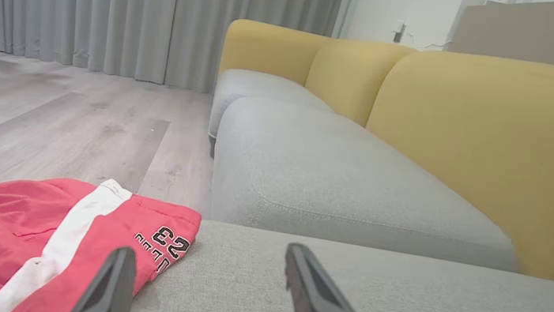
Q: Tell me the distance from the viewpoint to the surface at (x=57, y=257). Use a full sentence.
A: The depth of the surface at (x=57, y=257) is 0.292 metres.
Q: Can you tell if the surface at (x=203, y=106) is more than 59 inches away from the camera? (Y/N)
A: Y
